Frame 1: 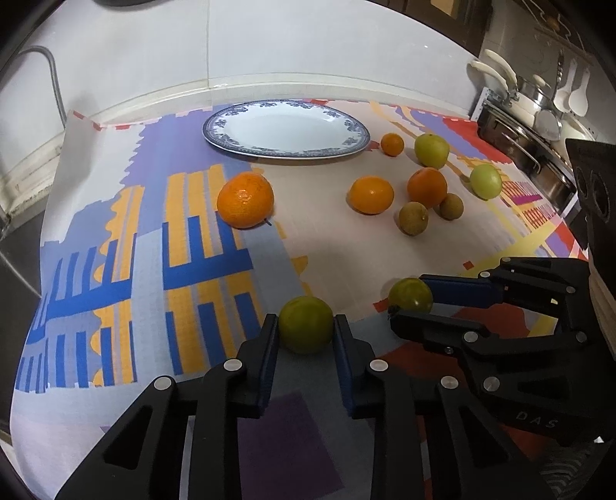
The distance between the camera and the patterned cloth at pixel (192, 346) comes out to 0.114 meters.
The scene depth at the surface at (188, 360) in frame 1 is 0.108 meters.
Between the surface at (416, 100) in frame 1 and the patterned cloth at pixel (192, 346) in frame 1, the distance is 0.615 meters.
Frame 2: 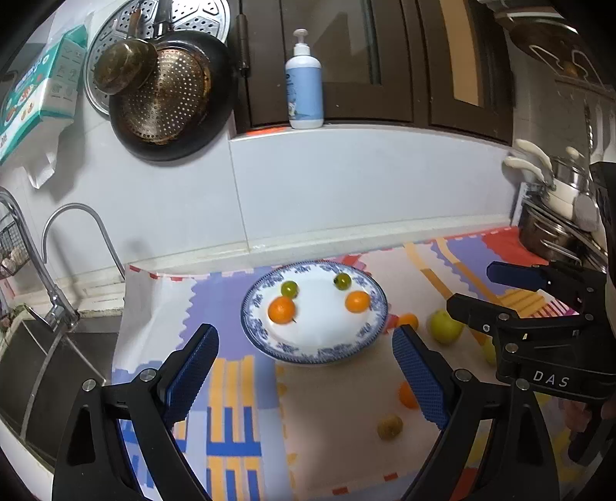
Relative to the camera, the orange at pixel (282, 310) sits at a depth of 0.314 meters.
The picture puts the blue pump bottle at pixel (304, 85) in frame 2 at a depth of 0.297 meters.
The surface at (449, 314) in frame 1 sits 0.142 meters from the camera.
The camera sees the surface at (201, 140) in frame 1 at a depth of 0.246 meters.
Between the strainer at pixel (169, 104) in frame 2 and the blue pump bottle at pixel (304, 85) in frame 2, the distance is 0.206 meters.
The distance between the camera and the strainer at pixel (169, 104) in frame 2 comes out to 0.238 meters.
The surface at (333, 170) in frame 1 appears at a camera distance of 0.226 meters.
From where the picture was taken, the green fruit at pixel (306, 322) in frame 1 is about 0.104 meters away.
